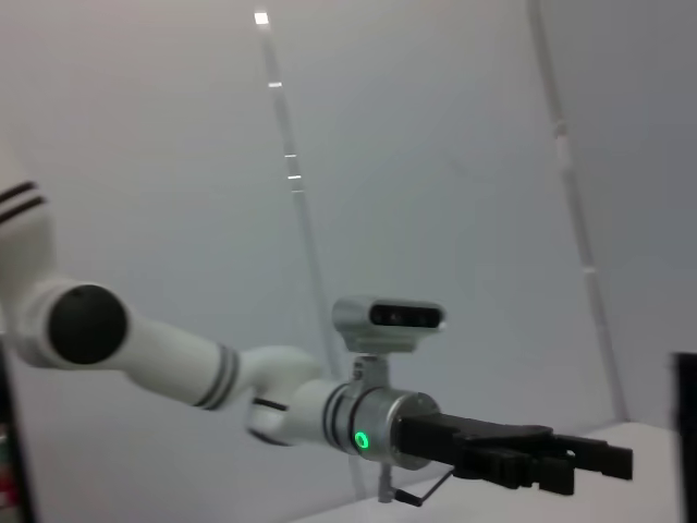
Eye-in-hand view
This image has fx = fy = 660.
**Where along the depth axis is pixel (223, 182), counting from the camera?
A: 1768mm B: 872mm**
B

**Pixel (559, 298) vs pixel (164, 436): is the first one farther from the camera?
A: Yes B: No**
A

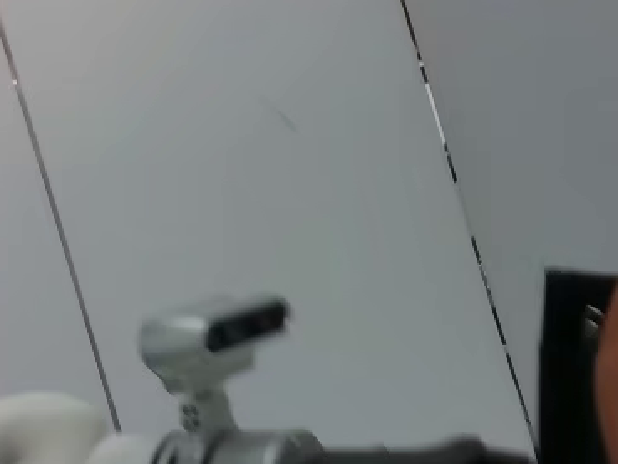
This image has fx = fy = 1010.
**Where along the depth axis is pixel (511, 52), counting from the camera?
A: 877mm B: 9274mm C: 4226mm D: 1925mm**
A

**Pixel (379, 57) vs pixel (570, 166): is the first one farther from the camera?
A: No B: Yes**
B

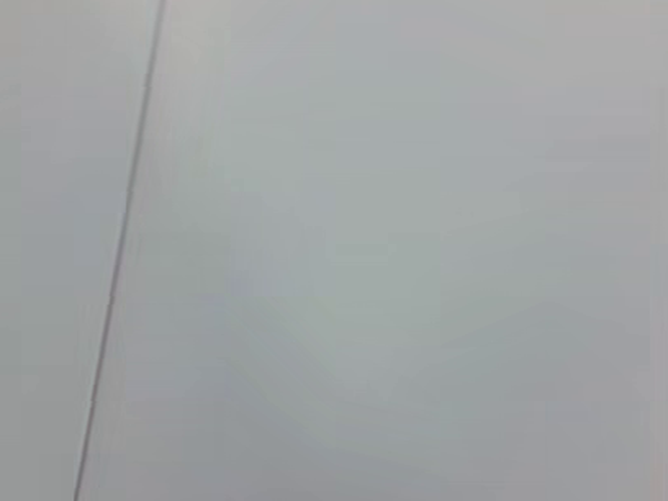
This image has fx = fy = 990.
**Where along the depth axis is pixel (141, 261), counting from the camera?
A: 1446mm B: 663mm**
B

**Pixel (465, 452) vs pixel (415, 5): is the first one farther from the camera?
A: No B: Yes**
A

